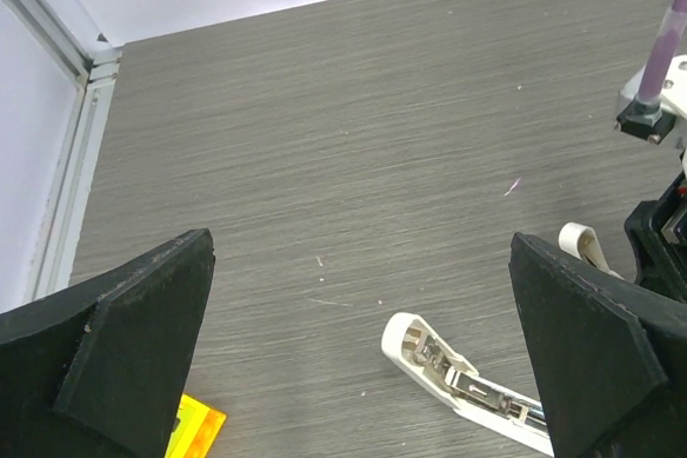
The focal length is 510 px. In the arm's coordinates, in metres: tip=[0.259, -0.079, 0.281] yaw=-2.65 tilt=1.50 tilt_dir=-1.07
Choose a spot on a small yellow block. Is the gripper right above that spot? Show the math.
Small yellow block: pixel (198, 419)
Spot straight below the gripper: (418, 422)
Offset right in the image ≈ -0.155 m
Offset up in the image ≈ 0.000 m
Image right, in the arm's axes = (cos(yaw), sin(yaw)) = (cos(-2.65), sin(-2.65)) = (-0.882, -0.472)
Image up, in the arm's axes = (-sin(yaw), cos(yaw)) = (0.472, -0.882)
Move = offset right × image right + offset up × image up = -0.155 × (-0.882, -0.472) + 0.000 × (0.472, -0.882) = (0.137, 0.073) m
Goal = tip + move = (0.259, -0.079) + (0.137, 0.073) = (0.396, -0.006) m
Distance to move = √(0.137² + 0.073²) = 0.155 m
Lined up (within 0.02 m)? 0.155 ≥ 0.02, so no
